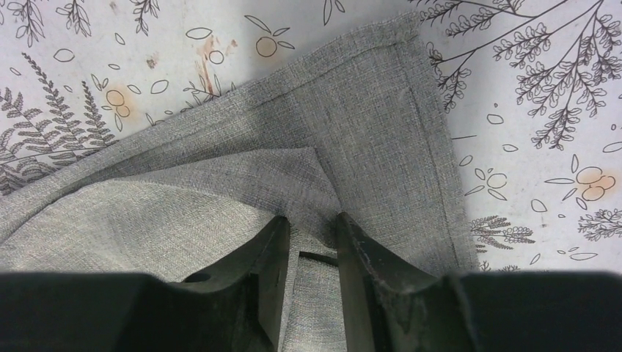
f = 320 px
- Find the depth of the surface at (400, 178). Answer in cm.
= 14.7
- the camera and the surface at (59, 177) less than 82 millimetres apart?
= nope
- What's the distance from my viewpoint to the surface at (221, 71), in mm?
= 136
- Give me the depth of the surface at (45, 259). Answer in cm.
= 19.1
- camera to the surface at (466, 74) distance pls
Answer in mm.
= 123
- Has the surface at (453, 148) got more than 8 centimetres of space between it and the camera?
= yep
